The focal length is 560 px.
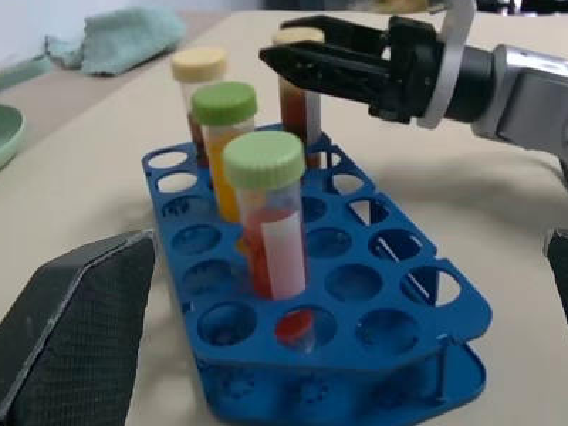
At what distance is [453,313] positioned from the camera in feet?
0.812

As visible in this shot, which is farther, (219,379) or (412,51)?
(412,51)

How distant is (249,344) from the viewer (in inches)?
9.76

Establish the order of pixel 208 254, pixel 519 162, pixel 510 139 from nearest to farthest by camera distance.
1. pixel 208 254
2. pixel 510 139
3. pixel 519 162

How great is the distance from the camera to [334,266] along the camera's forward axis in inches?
11.17

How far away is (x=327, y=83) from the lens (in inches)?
13.50

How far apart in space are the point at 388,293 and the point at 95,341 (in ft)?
0.661

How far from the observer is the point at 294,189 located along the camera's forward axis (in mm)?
249

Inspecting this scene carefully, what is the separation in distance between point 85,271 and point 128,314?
0.016m

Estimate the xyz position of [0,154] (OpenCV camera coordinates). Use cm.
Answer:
(-25.0, -5.2, 49.8)

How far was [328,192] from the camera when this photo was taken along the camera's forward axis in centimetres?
35.9

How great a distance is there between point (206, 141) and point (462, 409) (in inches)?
7.33

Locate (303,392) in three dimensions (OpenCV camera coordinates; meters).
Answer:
(0.009, 0.086, 0.267)

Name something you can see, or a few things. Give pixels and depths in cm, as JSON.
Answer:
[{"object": "brown tube", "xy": [304, 98], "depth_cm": 36.7}]

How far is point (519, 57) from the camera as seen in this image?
334mm

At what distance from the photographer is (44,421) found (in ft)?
0.207

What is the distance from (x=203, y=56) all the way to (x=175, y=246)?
0.124 metres

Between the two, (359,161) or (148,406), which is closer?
(148,406)
